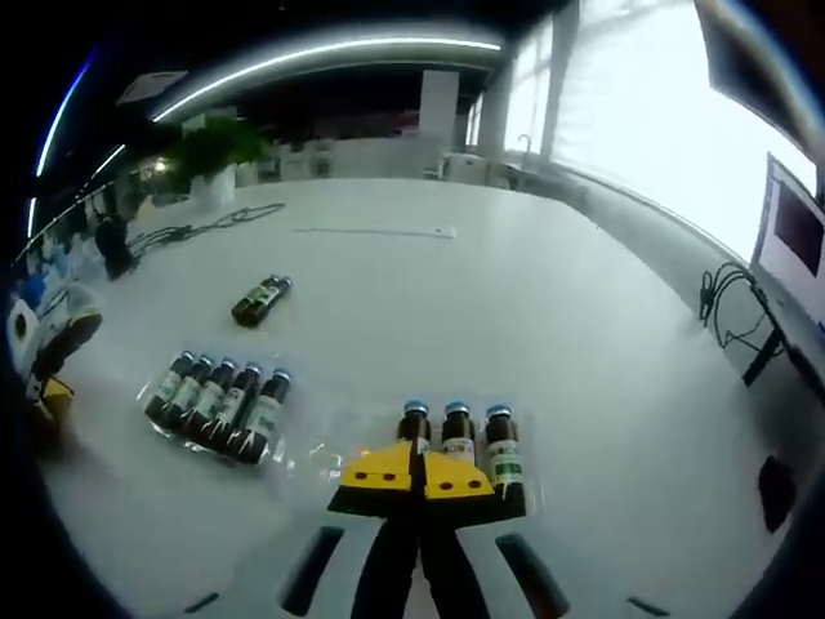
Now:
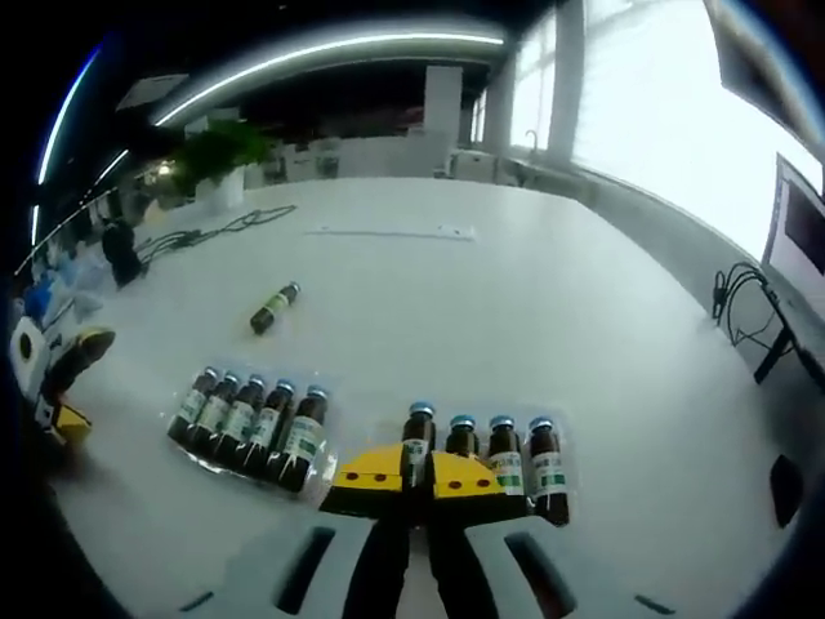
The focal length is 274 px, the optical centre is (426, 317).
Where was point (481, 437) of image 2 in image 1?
[440, 425]
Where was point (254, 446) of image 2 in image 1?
[219, 423]
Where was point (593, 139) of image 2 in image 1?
[584, 142]
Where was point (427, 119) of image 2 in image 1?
[422, 122]
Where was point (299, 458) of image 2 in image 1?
[257, 434]
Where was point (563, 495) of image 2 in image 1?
[520, 485]
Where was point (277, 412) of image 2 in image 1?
[243, 391]
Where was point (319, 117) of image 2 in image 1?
[314, 119]
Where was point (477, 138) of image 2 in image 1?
[472, 142]
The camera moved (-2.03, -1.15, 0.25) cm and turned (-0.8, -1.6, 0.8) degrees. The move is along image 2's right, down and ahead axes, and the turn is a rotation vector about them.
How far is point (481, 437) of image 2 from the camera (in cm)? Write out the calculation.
Same point in image 1: (440, 425)
Lens distortion: too large to triangulate
Depth by eye ≈ 15.8 cm
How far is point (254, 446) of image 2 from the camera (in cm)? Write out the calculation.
Same point in image 1: (219, 423)
Lens distortion: too large to triangulate
Depth by eye ≈ 12.1 cm
